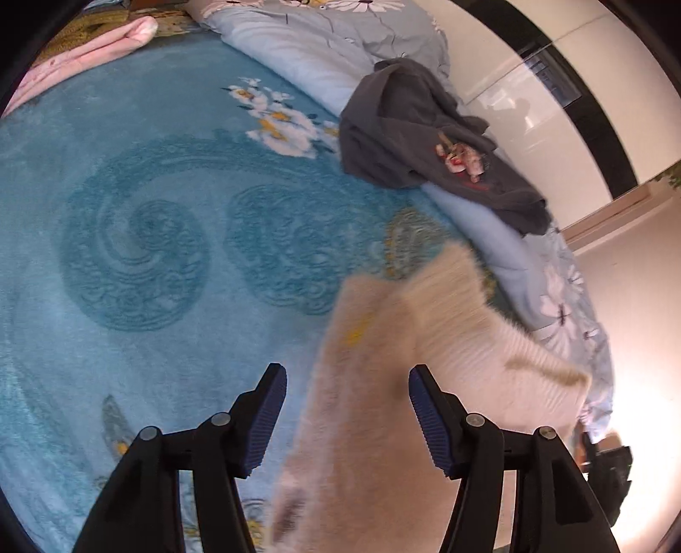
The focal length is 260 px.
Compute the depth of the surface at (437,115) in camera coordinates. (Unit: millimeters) 301 mm
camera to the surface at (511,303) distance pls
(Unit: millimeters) 369 mm
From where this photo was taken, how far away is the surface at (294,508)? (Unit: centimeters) 11.5 cm
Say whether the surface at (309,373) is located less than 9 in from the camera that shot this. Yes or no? yes
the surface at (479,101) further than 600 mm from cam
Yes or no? yes
